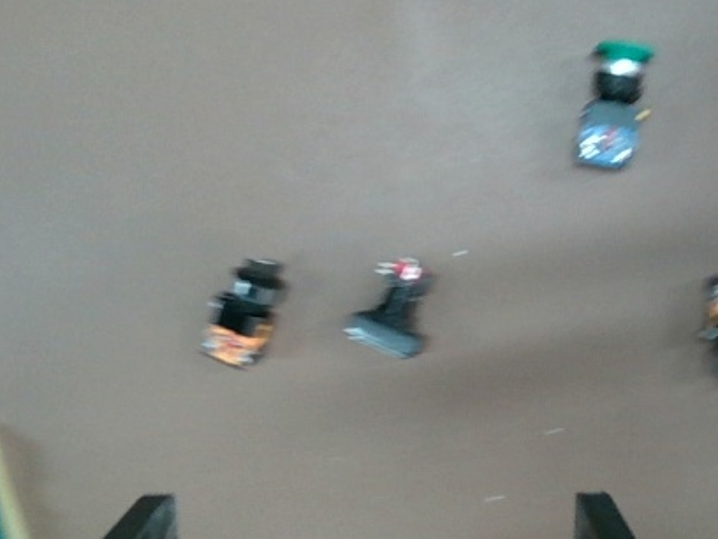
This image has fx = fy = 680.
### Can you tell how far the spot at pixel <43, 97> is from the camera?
527 mm

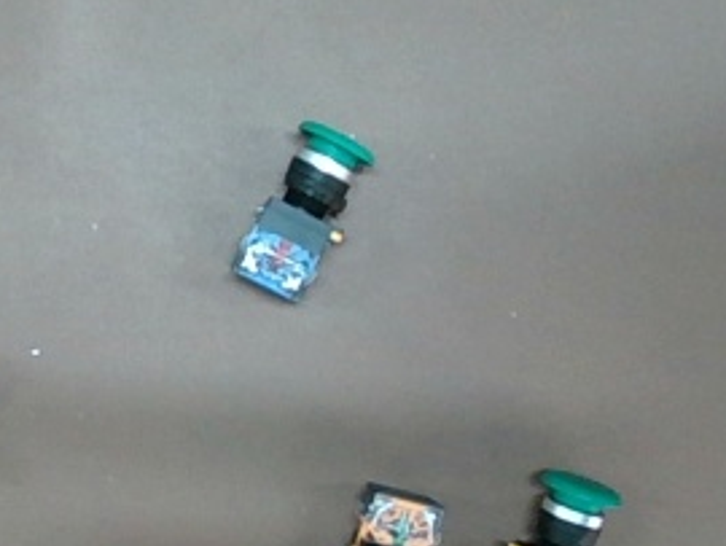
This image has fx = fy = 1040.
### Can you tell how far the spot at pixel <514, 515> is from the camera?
511 mm

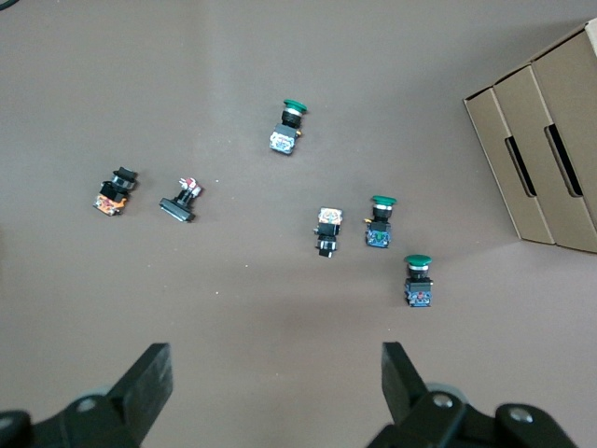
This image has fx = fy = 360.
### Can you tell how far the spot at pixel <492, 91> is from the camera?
476 mm

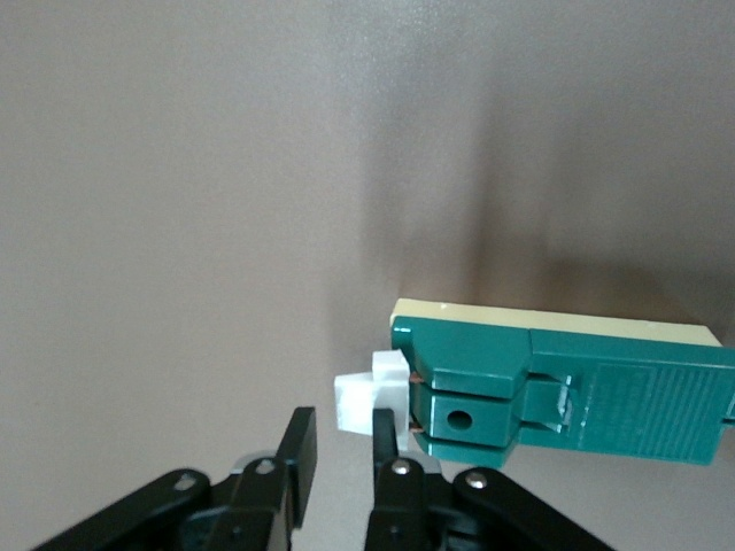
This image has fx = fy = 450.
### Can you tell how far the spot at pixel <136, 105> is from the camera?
183 mm

